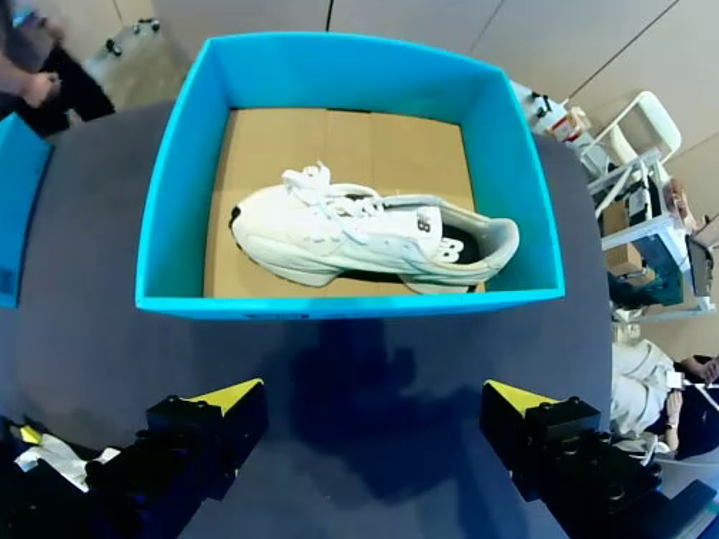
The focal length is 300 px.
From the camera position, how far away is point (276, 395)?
310 mm

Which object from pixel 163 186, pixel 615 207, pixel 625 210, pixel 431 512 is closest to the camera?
pixel 163 186

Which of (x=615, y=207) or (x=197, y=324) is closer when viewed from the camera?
(x=197, y=324)

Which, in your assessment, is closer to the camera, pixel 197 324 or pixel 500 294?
pixel 500 294

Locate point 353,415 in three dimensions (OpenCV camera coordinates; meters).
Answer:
(-0.009, 0.169, 0.320)

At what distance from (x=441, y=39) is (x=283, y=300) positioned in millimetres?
1721

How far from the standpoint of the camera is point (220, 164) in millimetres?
348

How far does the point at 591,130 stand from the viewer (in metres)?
1.546

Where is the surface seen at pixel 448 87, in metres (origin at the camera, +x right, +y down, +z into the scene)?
(0.119, -0.251, 0.346)

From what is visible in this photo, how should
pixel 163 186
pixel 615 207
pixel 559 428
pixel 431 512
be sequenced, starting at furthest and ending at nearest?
pixel 615 207, pixel 431 512, pixel 163 186, pixel 559 428

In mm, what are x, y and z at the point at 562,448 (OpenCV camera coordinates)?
(58, 52, 60)

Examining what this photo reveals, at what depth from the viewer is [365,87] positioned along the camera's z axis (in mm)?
352

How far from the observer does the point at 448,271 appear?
0.271 metres

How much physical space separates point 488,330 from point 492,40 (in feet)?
5.533

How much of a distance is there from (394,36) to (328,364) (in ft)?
5.345

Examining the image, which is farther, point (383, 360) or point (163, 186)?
point (383, 360)

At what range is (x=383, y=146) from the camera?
0.394m

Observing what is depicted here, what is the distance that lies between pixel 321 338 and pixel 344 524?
25.3cm

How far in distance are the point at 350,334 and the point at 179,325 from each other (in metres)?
0.206

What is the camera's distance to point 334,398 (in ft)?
1.053

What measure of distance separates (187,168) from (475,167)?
370mm

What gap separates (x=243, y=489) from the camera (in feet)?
0.901

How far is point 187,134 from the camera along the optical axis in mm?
242
